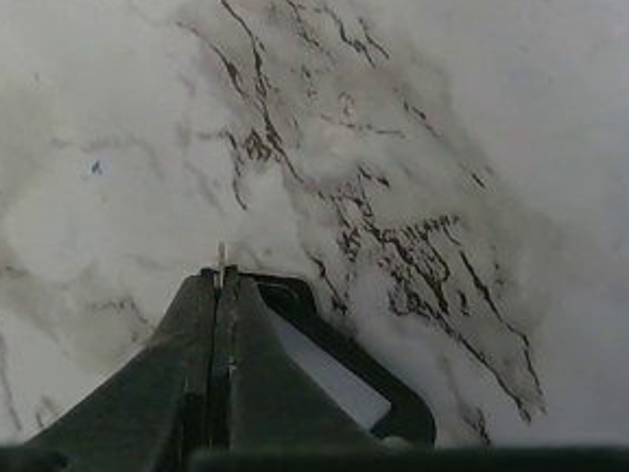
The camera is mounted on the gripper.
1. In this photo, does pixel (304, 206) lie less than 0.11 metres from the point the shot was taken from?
No.
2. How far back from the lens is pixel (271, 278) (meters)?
Depth: 0.158 metres.
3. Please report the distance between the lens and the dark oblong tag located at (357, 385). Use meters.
The depth is 0.159 metres.
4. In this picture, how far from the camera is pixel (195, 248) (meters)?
0.160 metres.
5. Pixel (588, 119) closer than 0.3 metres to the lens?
Yes.
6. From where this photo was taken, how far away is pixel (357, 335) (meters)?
Roughly 0.157 metres from the viewpoint.
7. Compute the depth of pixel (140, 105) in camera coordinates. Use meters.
Somewhere near 0.154 metres.
